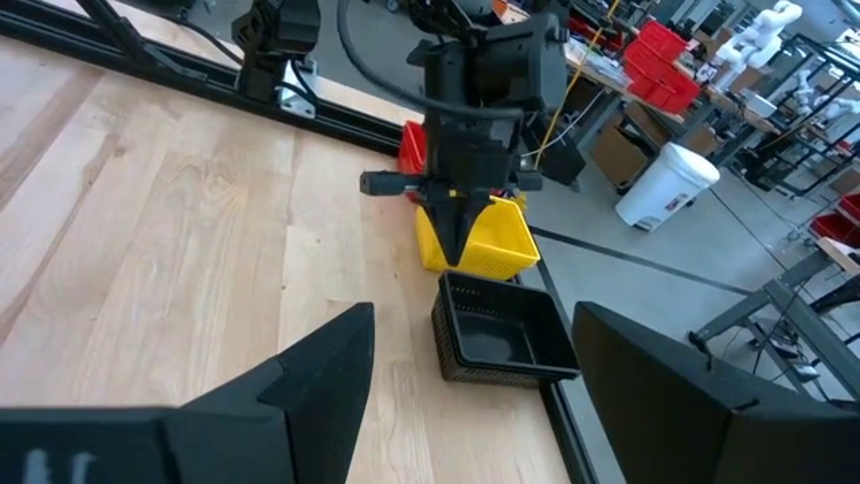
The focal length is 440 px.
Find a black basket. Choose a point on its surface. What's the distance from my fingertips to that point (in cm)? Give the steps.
Where the fingertips would meet: at (475, 318), depth ≈ 10.9 cm
Black basket: at (503, 340), depth ≈ 52.2 cm
Ahead = object depth − fingertip depth = 52.2 − 10.9 = 41.3 cm
Right of the fingertips ≈ 7.4 cm
Down from the fingertips ≈ 9.7 cm
Straight-line distance = √(ahead² + right² + down²) = √(41.3² + 7.4² + 9.7²) = 43.1 cm
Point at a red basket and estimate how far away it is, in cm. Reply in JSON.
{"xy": [413, 143], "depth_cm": 62.4}
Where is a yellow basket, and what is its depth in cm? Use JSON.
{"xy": [500, 253], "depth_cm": 53.6}
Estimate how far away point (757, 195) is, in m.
5.267
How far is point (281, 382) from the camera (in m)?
0.065
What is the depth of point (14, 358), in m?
0.296
